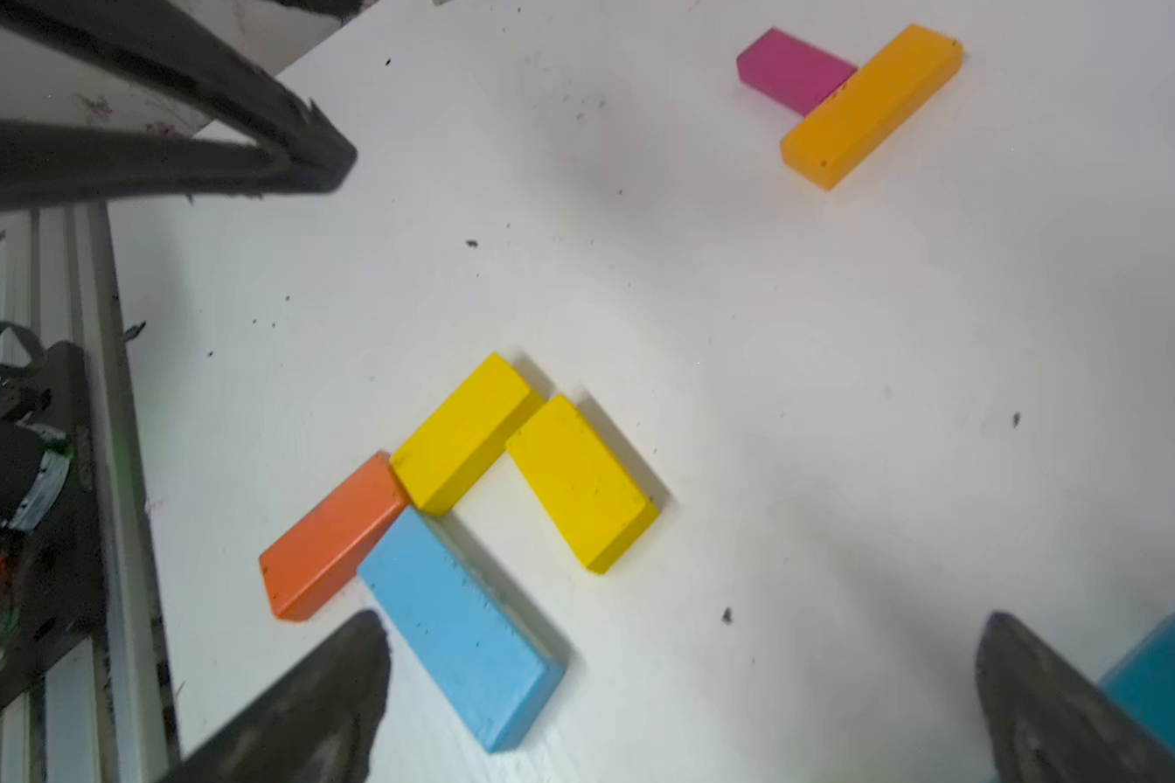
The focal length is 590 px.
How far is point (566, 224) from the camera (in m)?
0.305
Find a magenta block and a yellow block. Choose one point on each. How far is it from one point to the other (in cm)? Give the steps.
Magenta block: pixel (783, 66), depth ≈ 30.1 cm
Yellow block: pixel (848, 125), depth ≈ 26.8 cm
Offset across the image ≈ 4.4 cm
Depth offset = 30.1 - 26.8 = 3.3 cm
Total distance = sqrt(offset across the image^2 + depth offset^2) = sqrt(4.4^2 + 3.3^2) = 5.5 cm
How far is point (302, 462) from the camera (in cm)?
27.5
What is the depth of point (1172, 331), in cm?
19.9
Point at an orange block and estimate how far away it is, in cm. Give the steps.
Pixel: (311, 562)
Opposite edges: (309, 512), (358, 566)
Apparent size = sqrt((358 - 309)^2 + (566 - 512)^2) = 73 px
Physical size ≈ 3.1 cm
Depth = focal length * physical size / apparent size = 590 * 3.1 / 73 = 25.1 cm
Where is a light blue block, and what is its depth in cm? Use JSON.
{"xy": [492, 668], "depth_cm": 19.3}
